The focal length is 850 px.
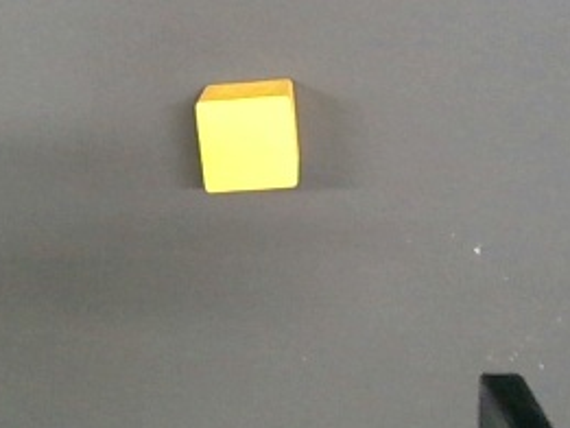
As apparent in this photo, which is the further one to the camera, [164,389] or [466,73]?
[164,389]

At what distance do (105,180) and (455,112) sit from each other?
0.684 feet

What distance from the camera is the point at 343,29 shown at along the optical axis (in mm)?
470

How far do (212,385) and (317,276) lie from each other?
0.098 m

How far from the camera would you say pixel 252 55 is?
18.75 inches

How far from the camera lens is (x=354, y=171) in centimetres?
49.7

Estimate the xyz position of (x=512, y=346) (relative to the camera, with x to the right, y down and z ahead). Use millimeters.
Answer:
(138, 79, 530)

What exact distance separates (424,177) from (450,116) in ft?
0.128

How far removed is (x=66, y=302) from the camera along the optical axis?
52.9 centimetres

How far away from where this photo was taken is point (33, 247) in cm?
51.8

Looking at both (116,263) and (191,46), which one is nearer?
(191,46)

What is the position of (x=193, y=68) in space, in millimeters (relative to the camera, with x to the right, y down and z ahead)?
(-53, -84, 480)

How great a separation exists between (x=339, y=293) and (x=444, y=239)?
7.1 centimetres

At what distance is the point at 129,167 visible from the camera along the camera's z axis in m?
0.500

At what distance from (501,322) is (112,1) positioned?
0.299 metres

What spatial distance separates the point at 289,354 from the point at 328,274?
2.30 inches

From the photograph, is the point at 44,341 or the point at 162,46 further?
the point at 44,341

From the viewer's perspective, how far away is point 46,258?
520 millimetres

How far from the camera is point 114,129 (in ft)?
1.617

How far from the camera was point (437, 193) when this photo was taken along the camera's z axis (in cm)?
50.0

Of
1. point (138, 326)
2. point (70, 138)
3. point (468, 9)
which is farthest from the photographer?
point (138, 326)

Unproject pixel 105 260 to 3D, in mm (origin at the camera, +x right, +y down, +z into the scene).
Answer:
(-109, 28, 520)

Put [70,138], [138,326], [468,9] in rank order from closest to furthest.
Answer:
[468,9], [70,138], [138,326]
